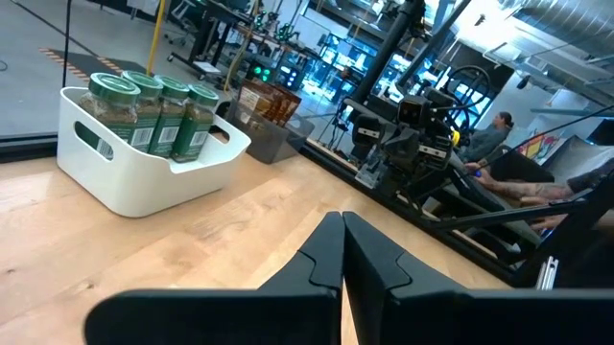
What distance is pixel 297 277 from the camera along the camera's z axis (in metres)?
0.062

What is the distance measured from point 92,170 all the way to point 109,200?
0.035 m

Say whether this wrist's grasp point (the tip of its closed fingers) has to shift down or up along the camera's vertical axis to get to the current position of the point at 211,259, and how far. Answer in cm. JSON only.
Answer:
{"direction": "down", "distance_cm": 6.8}

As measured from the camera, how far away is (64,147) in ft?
1.036

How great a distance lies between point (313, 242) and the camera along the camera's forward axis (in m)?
0.079

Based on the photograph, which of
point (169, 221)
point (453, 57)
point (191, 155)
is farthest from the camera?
point (453, 57)

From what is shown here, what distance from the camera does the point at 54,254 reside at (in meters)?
0.245

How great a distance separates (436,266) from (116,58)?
11.884 feet

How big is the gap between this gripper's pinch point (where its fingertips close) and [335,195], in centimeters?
52.6

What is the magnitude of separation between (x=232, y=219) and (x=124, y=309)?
1.225 feet

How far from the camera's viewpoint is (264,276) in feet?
1.105

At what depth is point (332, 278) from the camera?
6.2cm

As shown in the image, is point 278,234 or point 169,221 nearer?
point 169,221

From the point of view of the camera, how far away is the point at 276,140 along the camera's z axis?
0.604 m

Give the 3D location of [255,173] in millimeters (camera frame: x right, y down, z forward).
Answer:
(-94, -3, 543)

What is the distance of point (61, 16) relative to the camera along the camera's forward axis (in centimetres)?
353.9

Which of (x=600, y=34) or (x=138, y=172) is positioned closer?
(x=138, y=172)

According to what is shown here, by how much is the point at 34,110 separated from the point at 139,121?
2.088 meters

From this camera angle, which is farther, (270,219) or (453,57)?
(453,57)

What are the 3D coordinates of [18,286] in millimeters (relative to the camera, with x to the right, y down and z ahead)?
(-202, 77, 214)

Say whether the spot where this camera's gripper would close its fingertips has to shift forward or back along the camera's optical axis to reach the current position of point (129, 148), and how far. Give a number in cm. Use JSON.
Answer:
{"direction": "forward", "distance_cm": 16.9}

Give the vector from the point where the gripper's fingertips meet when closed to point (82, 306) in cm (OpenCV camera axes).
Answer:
(-17.4, 7.5, 11.2)

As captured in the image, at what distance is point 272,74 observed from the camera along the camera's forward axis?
420.4cm

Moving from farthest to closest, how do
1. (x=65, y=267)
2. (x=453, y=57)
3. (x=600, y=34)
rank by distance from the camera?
1. (x=453, y=57)
2. (x=600, y=34)
3. (x=65, y=267)

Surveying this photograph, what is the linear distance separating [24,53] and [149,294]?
3364 millimetres

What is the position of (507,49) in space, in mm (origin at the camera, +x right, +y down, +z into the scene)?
(2690, -1713, 4168)

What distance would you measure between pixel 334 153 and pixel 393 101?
36.4 cm
